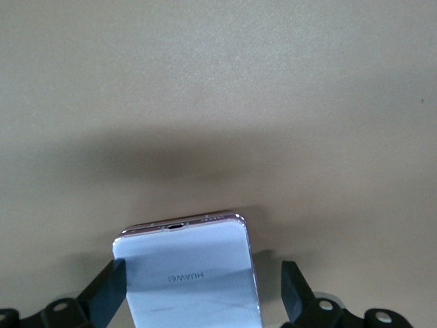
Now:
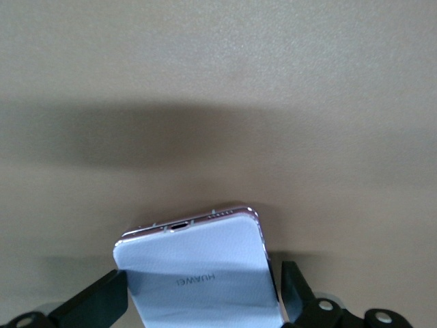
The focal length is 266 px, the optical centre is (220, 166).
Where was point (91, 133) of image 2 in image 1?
[93, 180]
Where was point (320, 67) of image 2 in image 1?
[267, 71]
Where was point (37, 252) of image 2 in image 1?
[75, 294]
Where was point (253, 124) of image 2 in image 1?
[225, 134]
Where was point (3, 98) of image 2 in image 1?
[16, 171]
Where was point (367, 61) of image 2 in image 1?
[306, 54]
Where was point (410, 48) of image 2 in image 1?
[339, 33]
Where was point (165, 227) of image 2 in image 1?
moved
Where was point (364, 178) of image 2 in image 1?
[339, 153]
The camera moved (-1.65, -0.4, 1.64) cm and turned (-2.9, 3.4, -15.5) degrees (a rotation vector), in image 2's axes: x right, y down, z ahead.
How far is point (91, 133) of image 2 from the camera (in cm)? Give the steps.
Match in image 1: (93, 180)
Lens distortion: small
Without the rotation = (93, 180) rotated by (2.9, -3.4, 15.5) degrees = (76, 129)
Disparity in x = 76 − 91 = -15 px
Pixels from centre = 76 − 220 = -144 px
Depth = (focal length × move right − pixels from centre × move ahead) / disparity = (266 × (-1.65) − (-144) × 1.64) / (-15) = (-438.9 − (-236.16)) / (-15) = -202.74 / (-15) = 13.5 cm
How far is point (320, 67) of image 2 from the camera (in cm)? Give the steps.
Match in image 1: (267, 71)
Lens distortion: small
Without the rotation = (267, 71) rotated by (2.9, -3.4, 15.5) degrees = (277, 71)
Disparity in x = 277 − 320 = -43 px
Pixels from centre = 277 − 220 = 57 px
Depth = (focal length × move right − pixels from centre × move ahead) / disparity = (266 × (-1.65) − 57 × 1.64) / (-43) = (-438.9 − 93.48) / (-43) = -532.38 / (-43) = 12.4 cm
